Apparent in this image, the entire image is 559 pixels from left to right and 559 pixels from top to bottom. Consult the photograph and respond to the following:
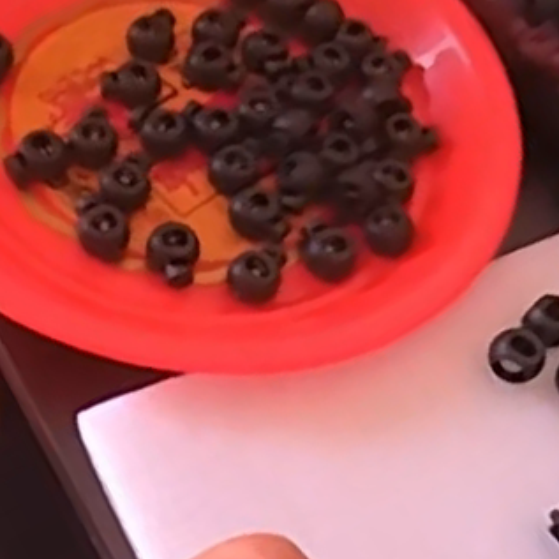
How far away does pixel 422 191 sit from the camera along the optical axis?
43.4cm

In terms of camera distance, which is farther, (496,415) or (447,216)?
(447,216)

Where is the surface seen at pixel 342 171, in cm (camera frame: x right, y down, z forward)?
(2.2, -3.8, 41.3)

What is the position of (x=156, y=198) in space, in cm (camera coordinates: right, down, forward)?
(-4.4, -2.9, 40.8)

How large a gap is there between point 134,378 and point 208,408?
0.98 inches

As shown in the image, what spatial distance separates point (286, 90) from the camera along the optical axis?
436 mm

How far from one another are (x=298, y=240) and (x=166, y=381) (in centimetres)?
7.9

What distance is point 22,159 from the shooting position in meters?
0.396

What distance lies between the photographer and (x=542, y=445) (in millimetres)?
371

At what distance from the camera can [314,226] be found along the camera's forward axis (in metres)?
0.409

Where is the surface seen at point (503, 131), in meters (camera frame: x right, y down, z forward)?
(0.081, -0.053, 0.432)

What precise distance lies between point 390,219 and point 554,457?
100mm

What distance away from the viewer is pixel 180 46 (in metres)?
0.448

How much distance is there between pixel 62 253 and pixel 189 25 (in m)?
0.120

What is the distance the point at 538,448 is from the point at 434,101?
0.148 m

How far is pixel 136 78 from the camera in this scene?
16.66 inches

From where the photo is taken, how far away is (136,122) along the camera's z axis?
41.3cm

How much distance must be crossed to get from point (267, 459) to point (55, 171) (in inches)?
5.08

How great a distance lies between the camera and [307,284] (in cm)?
39.8
